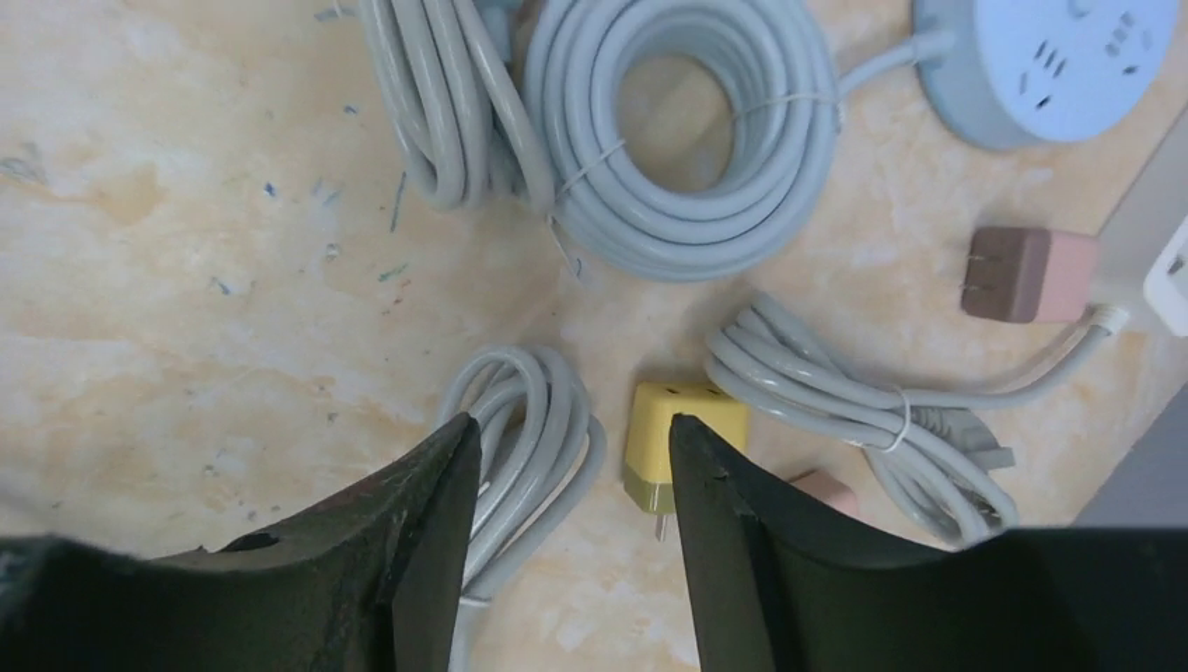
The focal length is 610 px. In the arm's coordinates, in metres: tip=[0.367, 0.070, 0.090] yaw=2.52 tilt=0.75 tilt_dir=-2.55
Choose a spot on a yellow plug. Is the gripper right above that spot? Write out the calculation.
Yellow plug: at (666, 399)
Going straight down, the gripper lands at: (526, 371)
Gap right in the picture ≈ 0.051 m
Gap up in the picture ≈ -0.013 m
Picture right, in the arm's axes = (cos(yaw), sin(yaw)) = (cos(2.52), sin(2.52)) = (-0.813, 0.582)
Picture up, in the arm's axes = (-sin(yaw), cos(yaw)) = (-0.582, -0.813)
Move = gap right × picture right + gap up × picture up = 0.051 × (-0.813, 0.582) + (-0.013) × (-0.582, -0.813) = (-0.034, 0.040) m
Goal = tip + move = (0.367, 0.070) + (-0.034, 0.040) = (0.333, 0.110) m
Distance to move = √((-0.034)² + 0.040²) = 0.052 m
Lined up (within 0.02 m)? 0.052 ≥ 0.02, so no
